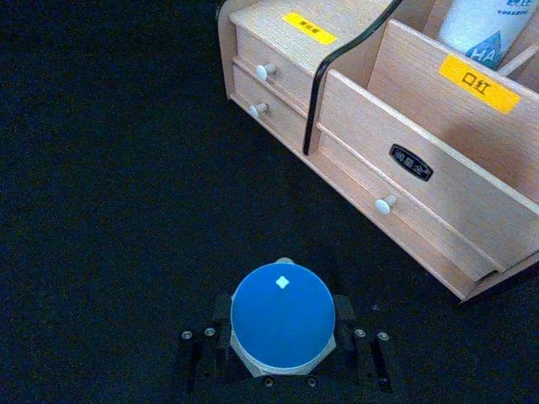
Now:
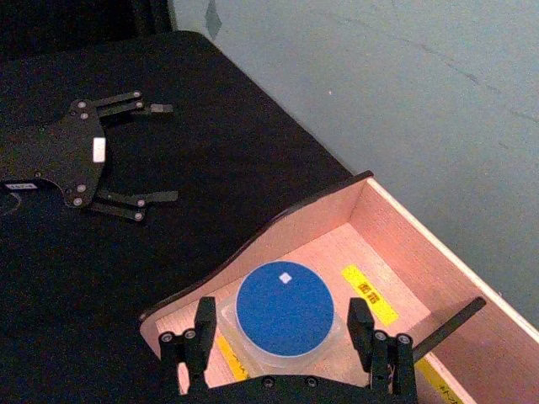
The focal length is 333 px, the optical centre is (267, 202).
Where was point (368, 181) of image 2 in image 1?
out of view
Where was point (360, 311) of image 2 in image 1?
on the gripper
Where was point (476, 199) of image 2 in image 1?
out of view
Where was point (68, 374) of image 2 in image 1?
[152, 114]
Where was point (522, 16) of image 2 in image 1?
out of view
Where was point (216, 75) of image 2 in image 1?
out of view
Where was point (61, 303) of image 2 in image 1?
[127, 77]
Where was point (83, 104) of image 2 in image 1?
out of view
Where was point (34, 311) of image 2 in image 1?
[106, 84]
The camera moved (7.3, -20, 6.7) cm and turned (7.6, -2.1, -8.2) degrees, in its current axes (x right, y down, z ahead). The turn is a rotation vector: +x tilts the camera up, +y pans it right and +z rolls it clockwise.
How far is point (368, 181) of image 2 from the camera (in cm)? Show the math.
Match in image 1: out of view, so can't triangulate
Depth: about 24.5 cm
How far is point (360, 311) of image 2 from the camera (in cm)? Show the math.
Match in image 1: it moves with the camera, so can't triangulate
Depth: about 15.1 cm
